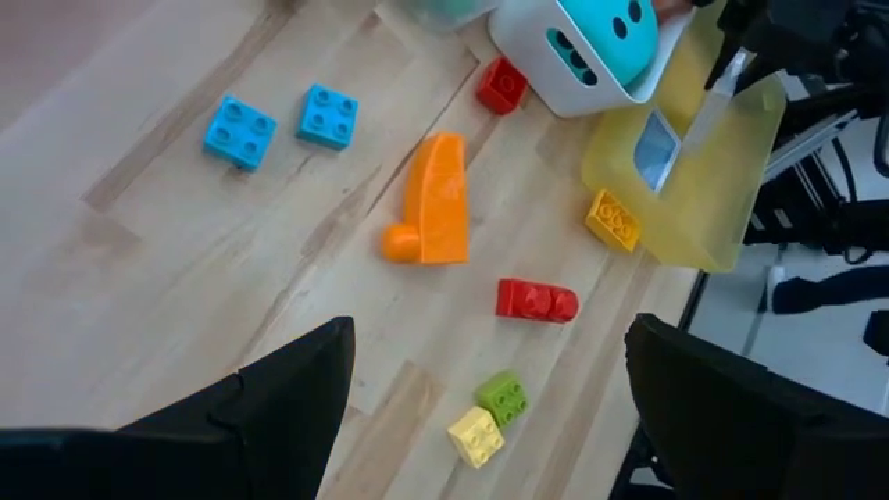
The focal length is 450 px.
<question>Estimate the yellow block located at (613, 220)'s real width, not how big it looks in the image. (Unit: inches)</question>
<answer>1.5 inches.</answer>
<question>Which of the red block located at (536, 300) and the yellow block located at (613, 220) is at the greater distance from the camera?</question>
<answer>The yellow block.</answer>
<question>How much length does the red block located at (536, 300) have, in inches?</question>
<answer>2.7 inches.</answer>
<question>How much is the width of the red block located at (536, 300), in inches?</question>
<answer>1.1 inches.</answer>
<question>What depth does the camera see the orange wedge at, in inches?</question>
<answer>12.5 inches.</answer>
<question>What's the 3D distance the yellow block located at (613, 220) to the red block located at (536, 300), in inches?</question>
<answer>5.2 inches.</answer>
